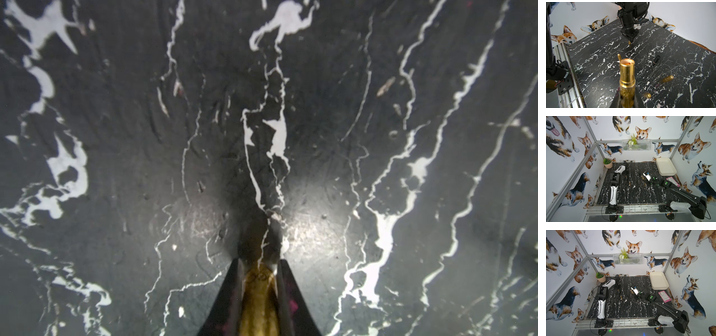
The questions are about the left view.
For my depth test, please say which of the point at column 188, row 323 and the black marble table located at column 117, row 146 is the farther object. the point at column 188, row 323
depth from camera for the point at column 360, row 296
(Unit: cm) 10.9 centimeters
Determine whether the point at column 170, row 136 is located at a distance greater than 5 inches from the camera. no
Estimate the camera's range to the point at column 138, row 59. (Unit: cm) 6.6 centimeters
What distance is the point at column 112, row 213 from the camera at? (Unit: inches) 3.4 inches
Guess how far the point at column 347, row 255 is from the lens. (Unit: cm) 9.8 centimeters
